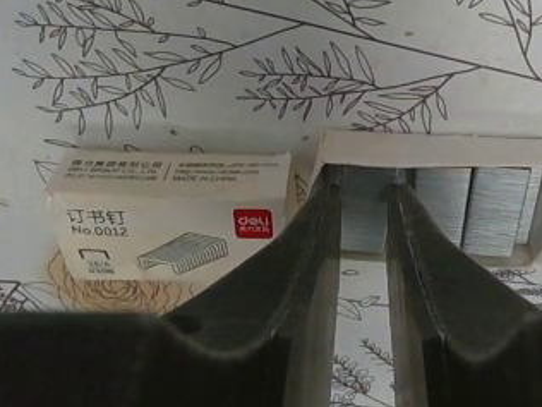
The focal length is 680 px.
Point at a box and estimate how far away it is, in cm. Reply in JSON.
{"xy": [138, 217], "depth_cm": 15.0}
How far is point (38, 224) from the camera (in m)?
0.178
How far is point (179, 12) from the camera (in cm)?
14.5
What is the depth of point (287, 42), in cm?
14.8
